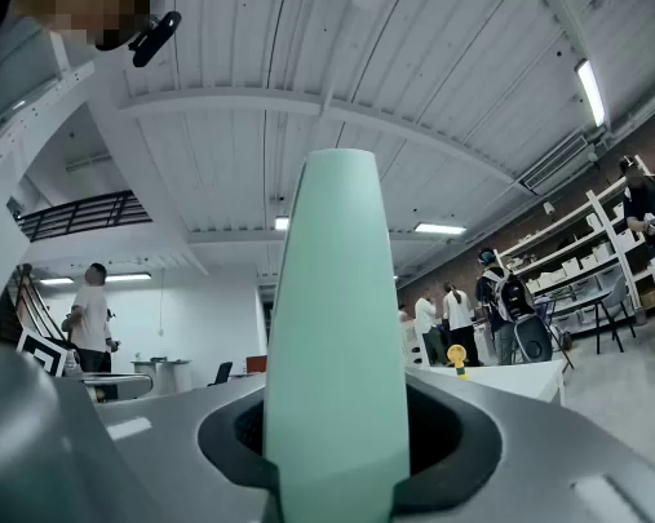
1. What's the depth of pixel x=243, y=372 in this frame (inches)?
128.6 in
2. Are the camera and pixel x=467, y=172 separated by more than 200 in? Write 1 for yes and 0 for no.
0
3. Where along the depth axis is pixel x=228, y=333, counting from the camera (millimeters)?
3477 mm
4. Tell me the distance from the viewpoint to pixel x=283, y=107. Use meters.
1.293 m
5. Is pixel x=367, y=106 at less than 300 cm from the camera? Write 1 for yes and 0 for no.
1
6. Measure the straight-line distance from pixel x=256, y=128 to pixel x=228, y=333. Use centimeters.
344.1 cm
